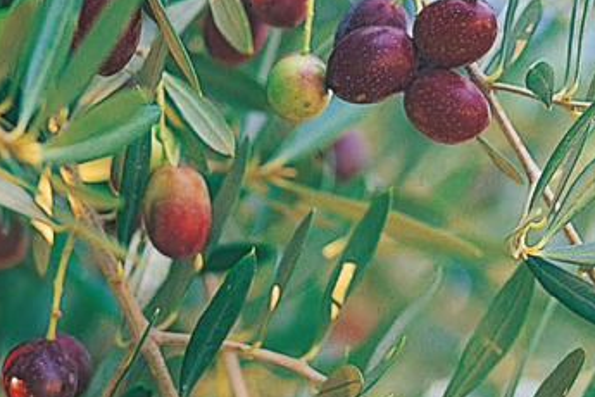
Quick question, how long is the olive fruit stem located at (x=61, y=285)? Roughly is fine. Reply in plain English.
Measured along its longest side, the olive fruit stem located at (x=61, y=285) is about 25mm.
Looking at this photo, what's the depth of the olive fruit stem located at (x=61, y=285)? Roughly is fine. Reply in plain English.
From where the picture was taken, the olive fruit stem located at (x=61, y=285) is about 481mm away.
